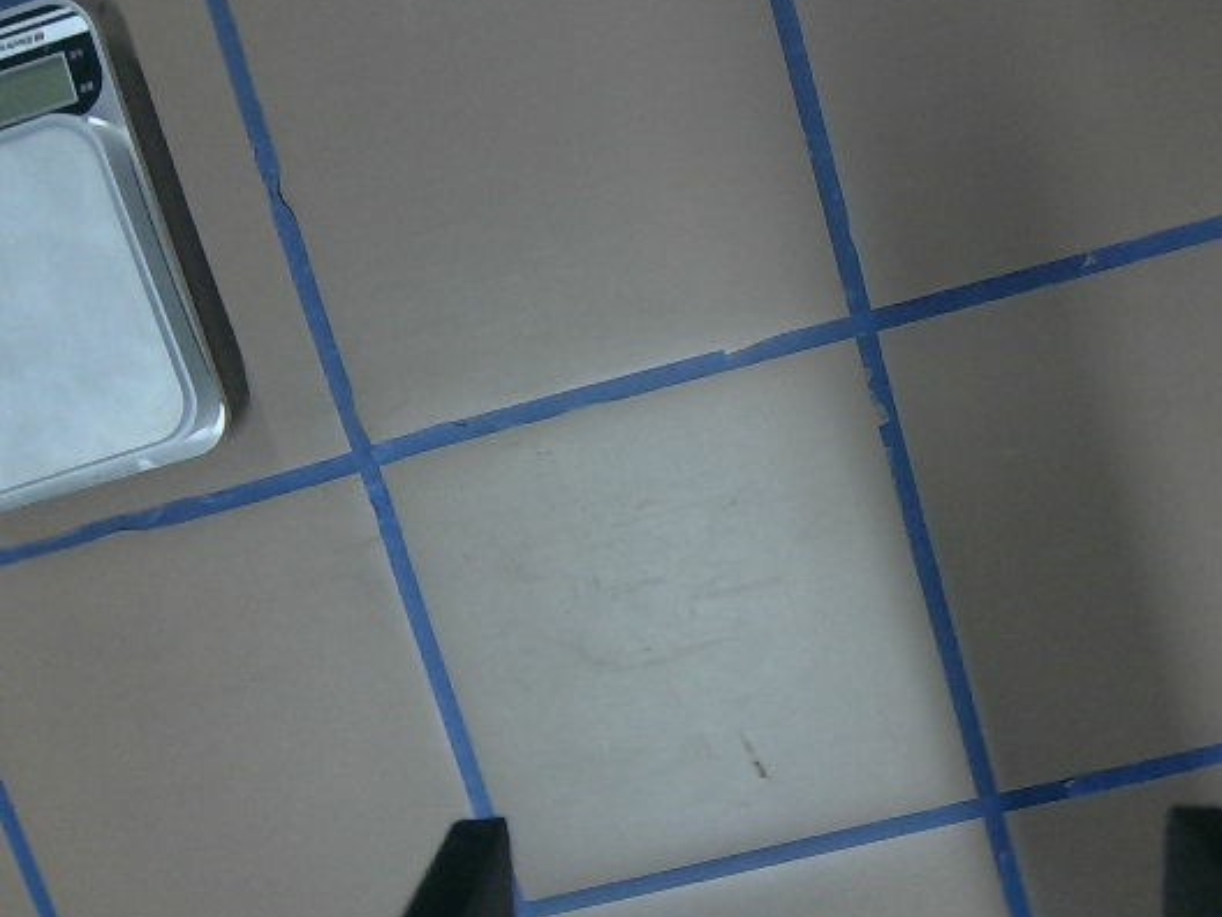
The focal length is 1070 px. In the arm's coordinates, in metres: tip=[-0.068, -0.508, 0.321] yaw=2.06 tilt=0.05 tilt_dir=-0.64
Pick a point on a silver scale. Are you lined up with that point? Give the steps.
Silver scale: pixel (82, 283)
Going straight down, the gripper lands at: (810, 478)
Error right in the picture ≈ -0.309 m
Error up in the picture ≈ 0.096 m
Picture right, in the arm's axes = (cos(yaw), sin(yaw)) = (cos(2.06), sin(2.06)) = (-0.470, 0.883)
Picture up, in the arm's axes = (-sin(yaw), cos(yaw)) = (-0.883, -0.470)
Move = error right * picture right + error up * picture up = -0.309 * (-0.470, 0.883) + 0.096 * (-0.883, -0.470) = (0.060, -0.318) m
Target = tip + move = (-0.068, -0.508) + (0.060, -0.318) = (-0.008, -0.826) m
Distance to move = sqrt(0.060^2 + (-0.318)^2) = 0.324 m
Lined up (within 0.02 m)? 0.324 >= 0.02, so no
